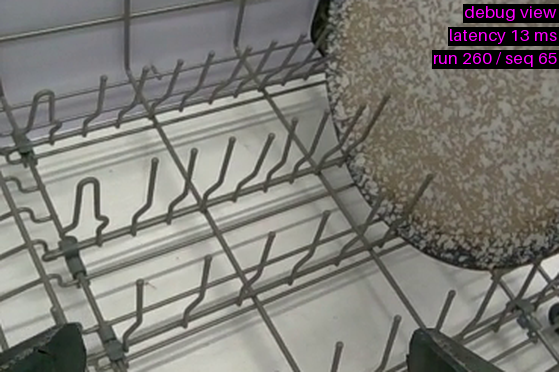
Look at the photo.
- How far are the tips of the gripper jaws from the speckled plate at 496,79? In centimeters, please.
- 31.9cm
